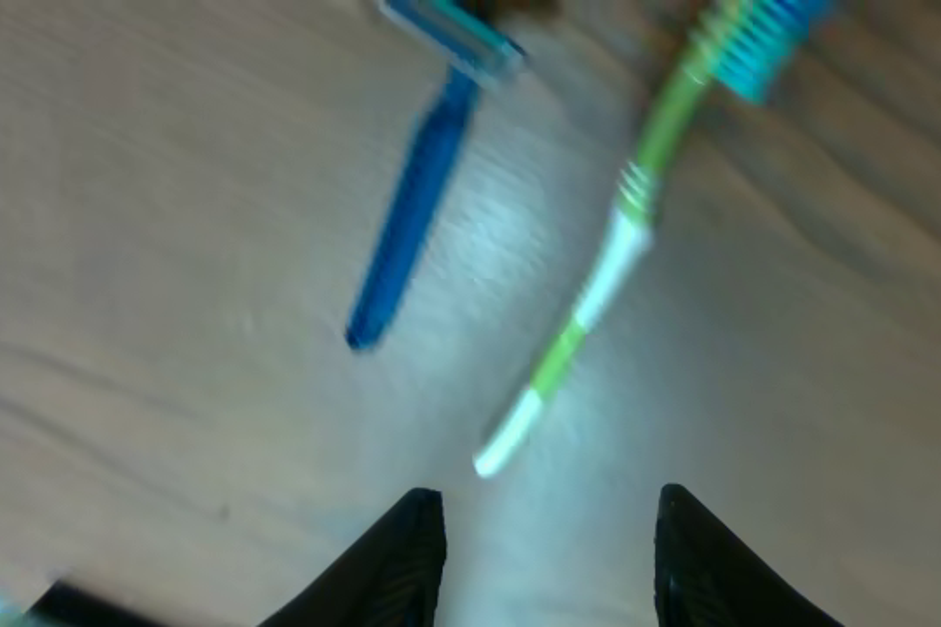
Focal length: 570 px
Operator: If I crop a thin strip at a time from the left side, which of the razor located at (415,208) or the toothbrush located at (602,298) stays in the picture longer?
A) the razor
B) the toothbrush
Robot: B
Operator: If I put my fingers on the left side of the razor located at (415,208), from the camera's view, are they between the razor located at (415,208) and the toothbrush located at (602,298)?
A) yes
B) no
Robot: B
